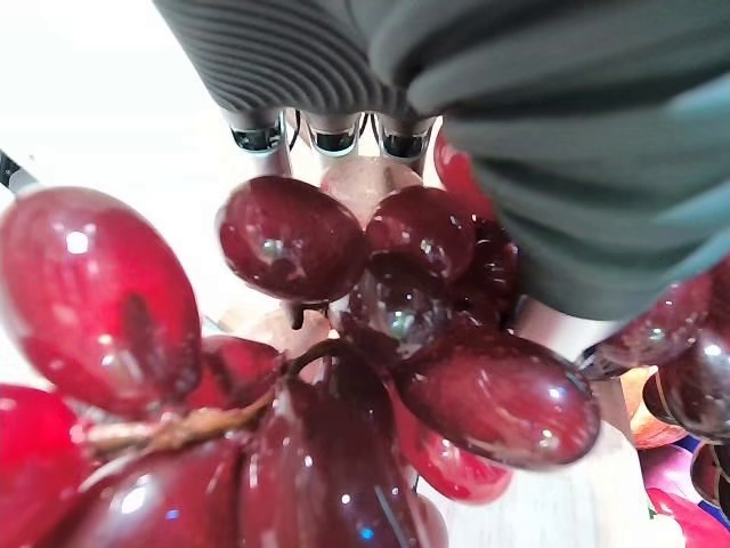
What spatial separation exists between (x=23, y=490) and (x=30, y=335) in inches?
1.03

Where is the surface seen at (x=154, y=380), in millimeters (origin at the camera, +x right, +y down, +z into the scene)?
(-44, 17, 73)

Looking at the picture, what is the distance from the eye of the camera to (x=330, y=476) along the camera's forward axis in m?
0.064

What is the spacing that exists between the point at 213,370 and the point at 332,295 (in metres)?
0.033

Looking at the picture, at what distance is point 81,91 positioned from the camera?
145 mm

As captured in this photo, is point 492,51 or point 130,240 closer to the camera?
point 492,51

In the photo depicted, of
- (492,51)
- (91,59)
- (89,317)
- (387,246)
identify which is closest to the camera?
(492,51)

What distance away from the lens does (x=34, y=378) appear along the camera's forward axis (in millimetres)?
86

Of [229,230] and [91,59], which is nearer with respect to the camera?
[229,230]

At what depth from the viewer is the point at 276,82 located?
0.241 ft

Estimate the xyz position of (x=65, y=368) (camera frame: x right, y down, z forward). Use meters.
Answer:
(-0.057, 0.013, 0.066)

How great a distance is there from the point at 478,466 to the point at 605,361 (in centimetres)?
4.8

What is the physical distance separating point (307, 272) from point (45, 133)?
0.497 ft

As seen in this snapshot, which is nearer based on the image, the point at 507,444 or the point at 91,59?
the point at 507,444

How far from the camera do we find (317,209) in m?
0.083

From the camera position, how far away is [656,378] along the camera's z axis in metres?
0.102

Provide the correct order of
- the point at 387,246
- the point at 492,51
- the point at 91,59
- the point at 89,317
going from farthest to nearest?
1. the point at 91,59
2. the point at 387,246
3. the point at 89,317
4. the point at 492,51

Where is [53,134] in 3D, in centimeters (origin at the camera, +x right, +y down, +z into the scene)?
(-13.4, -6.8, 14.9)

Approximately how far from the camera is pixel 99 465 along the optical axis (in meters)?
0.067

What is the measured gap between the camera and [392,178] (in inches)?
4.82

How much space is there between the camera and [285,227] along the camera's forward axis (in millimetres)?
80

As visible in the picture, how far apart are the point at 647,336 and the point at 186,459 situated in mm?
107

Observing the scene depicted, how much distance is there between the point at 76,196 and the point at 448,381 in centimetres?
8.5
